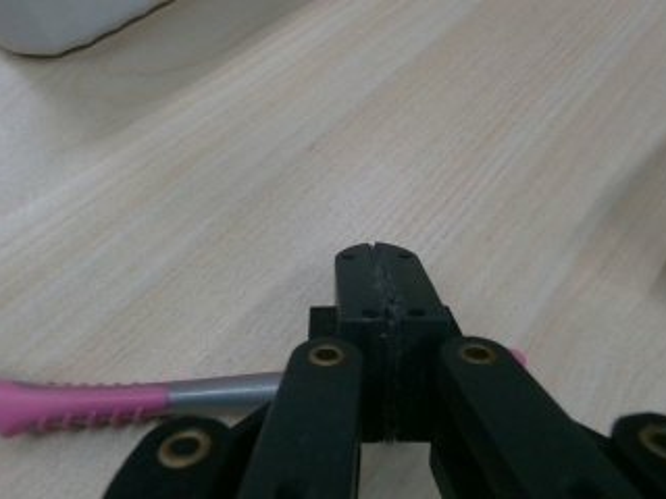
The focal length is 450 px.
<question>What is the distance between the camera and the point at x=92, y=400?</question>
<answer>Seen from the camera, the point at x=92, y=400 lies at a depth of 9.6 cm.</answer>
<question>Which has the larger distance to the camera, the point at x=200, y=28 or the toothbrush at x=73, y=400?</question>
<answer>Of the point at x=200, y=28 and the toothbrush at x=73, y=400, the camera is farther from the point at x=200, y=28.</answer>
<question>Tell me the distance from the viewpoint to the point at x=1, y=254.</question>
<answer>The point at x=1, y=254 lies at roughly 12.0 cm from the camera.</answer>
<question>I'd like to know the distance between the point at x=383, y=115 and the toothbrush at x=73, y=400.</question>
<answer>The actual distance between the point at x=383, y=115 and the toothbrush at x=73, y=400 is close to 11.6 cm.</answer>
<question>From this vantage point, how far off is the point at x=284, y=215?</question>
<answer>The range from the camera to the point at x=284, y=215 is 12.9 cm.</answer>
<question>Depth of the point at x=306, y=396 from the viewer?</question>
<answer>The point at x=306, y=396 sits 6.1 cm from the camera.</answer>
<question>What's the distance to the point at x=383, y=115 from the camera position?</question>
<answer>The point at x=383, y=115 sits 14.7 cm from the camera.</answer>
